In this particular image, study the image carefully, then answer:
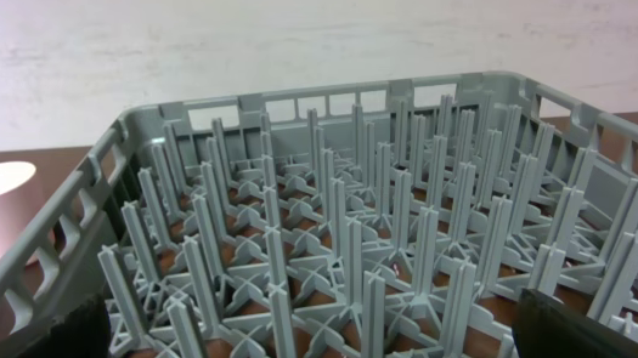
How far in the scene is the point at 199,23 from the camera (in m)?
0.533

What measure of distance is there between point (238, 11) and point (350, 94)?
7.66 inches

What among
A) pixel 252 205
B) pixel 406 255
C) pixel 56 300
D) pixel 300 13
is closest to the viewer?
pixel 56 300

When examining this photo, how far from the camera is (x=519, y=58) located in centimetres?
57.6

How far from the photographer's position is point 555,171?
1.408 ft

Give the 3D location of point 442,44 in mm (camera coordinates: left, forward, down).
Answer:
(-176, 561, -191)

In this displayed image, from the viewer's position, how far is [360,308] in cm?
29.1

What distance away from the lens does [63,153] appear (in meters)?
0.598

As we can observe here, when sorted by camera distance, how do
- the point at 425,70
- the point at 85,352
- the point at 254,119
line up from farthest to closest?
the point at 425,70 → the point at 254,119 → the point at 85,352

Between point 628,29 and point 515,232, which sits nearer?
point 515,232

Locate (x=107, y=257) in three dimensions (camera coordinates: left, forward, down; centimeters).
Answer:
(13.3, 24.5, 5.0)

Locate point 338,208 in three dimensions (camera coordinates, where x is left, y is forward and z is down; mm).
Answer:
(-16, 317, 23)

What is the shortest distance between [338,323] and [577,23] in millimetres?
549

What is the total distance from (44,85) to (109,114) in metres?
0.097

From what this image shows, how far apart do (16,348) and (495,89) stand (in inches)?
21.17

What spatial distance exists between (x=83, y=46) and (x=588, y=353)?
643mm

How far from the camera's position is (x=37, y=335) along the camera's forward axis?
69 mm

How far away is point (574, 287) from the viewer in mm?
305

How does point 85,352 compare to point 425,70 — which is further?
point 425,70

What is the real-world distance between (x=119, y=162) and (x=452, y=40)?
18.16 inches

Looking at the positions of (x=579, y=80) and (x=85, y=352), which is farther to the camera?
(x=579, y=80)

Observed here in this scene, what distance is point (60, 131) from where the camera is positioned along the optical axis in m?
0.604

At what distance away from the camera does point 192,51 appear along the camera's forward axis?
1.806 ft
